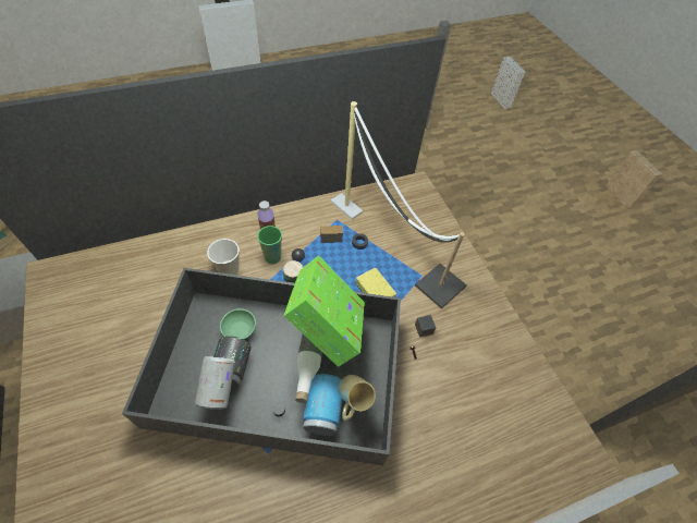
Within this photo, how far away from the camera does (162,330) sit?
112.3cm

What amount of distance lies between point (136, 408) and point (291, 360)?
0.386m

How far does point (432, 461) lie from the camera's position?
1.077 meters

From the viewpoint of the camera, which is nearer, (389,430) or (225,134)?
(389,430)

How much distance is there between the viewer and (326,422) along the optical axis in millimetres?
1034

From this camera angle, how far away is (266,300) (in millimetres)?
1291

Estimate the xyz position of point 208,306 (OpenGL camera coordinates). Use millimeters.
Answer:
(-405, -131, -1284)

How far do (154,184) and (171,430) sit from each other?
737mm

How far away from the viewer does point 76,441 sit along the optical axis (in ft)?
3.481

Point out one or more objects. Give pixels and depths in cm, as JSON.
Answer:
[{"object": "sponge", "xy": [374, 283], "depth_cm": 131.5}, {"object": "cup", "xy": [224, 254], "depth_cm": 135.7}, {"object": "can", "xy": [215, 382], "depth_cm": 101.0}]

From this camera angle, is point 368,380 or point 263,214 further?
point 263,214

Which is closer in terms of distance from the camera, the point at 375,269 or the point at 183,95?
the point at 183,95

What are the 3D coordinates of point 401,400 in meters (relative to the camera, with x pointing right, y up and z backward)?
(0.138, -0.363, -1.159)

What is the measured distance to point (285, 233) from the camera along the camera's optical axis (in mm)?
1457

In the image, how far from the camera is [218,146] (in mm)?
1347

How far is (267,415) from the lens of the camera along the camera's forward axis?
1.116 metres

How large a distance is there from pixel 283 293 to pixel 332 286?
0.209m

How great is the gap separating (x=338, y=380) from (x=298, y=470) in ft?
0.735
